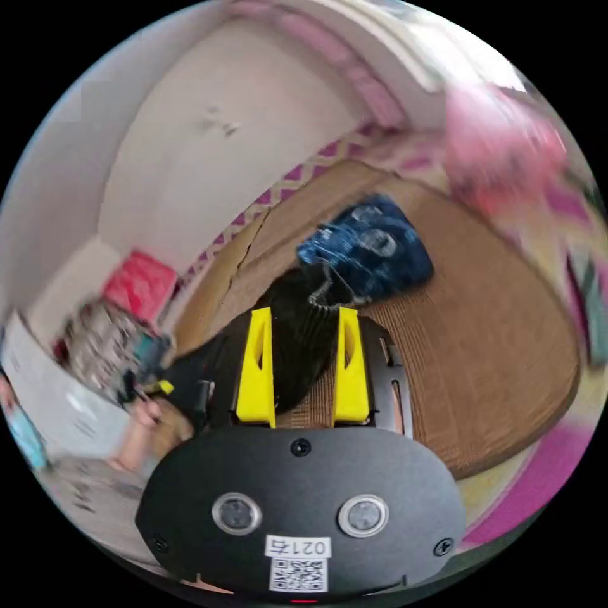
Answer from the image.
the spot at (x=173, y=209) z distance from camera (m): 2.20
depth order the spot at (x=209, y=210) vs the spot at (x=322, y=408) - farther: spot at (x=209, y=210)
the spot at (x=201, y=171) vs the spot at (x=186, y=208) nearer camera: spot at (x=201, y=171)
